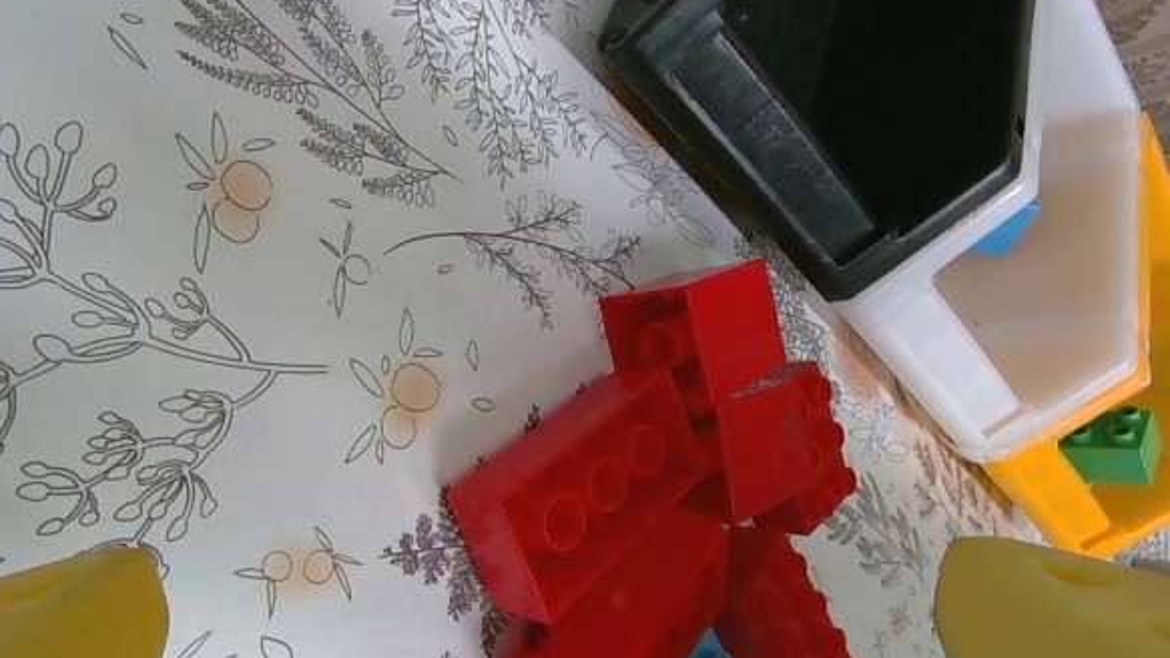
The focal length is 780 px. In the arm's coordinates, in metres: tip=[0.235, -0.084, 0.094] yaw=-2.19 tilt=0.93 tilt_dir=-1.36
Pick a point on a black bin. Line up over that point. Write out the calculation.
Black bin: pixel (888, 31)
Spot straight below the gripper: (268, 525)
Offset right in the image ≈ 0.224 m
Offset up in the image ≈ 0.171 m
Image right, in the arm's axes = (cos(yaw), sin(yaw)) = (cos(-2.19), sin(-2.19)) = (-0.580, -0.814)
Image up, in the arm's axes = (-sin(yaw), cos(yaw)) = (0.814, -0.580)
Move = offset right * image right + offset up * image up = 0.224 * (-0.580, -0.814) + 0.171 * (0.814, -0.580) = (0.009, -0.282) m
Target = tip + move = (0.235, -0.084) + (0.009, -0.282) = (0.244, -0.366) m
Distance to move = sqrt(0.009^2 + (-0.282)^2) = 0.282 m
Lined up before the move (within 0.02 m)? 0.282 >= 0.02, so no
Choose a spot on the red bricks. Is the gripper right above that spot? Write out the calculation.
Red bricks: pixel (659, 482)
Spot straight below the gripper: (268, 525)
Offset right in the image ≈ 0.092 m
Offset up in the image ≈ 0.005 m
Image right, in the arm's axes = (cos(yaw), sin(yaw)) = (cos(-2.19), sin(-2.19)) = (-0.580, -0.814)
Image up, in the arm's axes = (-sin(yaw), cos(yaw)) = (0.814, -0.580)
Move = offset right * image right + offset up * image up = 0.092 * (-0.580, -0.814) + 0.005 * (0.814, -0.580) = (-0.049, -0.078) m
Target = tip + move = (0.235, -0.084) + (-0.049, -0.078) = (0.186, -0.162) m
Distance to move = sqrt((-0.049)^2 + (-0.078)^2) = 0.092 m
Lined up (within 0.02 m)? 0.092 >= 0.02, so no
